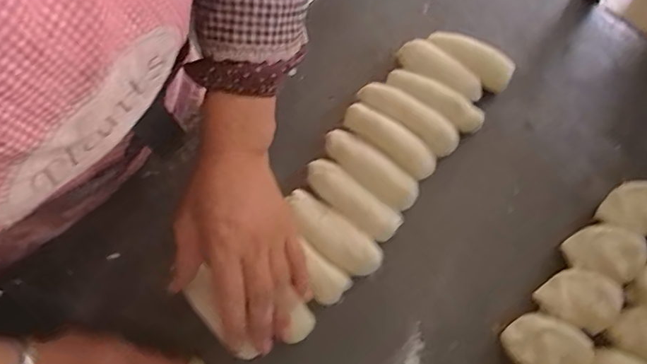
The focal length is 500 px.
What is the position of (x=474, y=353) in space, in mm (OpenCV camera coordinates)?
(143, 161, 460)

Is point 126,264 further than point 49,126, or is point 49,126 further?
point 126,264

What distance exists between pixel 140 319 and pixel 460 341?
1.016 ft

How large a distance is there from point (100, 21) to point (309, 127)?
32.7 centimetres

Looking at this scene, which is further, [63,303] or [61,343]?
[63,303]

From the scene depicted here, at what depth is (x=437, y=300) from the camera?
1.599 feet

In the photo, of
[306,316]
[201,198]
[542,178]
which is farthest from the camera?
[542,178]

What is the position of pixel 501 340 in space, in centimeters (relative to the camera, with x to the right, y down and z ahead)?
(16.7, 14.8, 45.5)

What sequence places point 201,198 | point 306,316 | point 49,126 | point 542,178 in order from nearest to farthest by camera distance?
1. point 49,126
2. point 201,198
3. point 306,316
4. point 542,178

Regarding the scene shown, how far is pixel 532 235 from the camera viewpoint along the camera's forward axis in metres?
0.492

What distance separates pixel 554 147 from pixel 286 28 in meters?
0.319

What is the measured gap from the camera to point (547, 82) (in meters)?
0.545

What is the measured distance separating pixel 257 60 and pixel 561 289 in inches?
13.50

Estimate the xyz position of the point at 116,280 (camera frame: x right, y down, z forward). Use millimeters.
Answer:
(-201, 96, 511)

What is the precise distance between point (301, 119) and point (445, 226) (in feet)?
0.638

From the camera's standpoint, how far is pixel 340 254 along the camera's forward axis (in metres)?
0.475

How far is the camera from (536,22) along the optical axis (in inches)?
22.75

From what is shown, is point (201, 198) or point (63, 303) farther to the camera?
point (63, 303)

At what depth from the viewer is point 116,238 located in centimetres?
51.9

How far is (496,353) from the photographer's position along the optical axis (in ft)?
1.494

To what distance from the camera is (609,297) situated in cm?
43.2

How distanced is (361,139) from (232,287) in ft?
0.670

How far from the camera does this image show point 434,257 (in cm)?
50.2
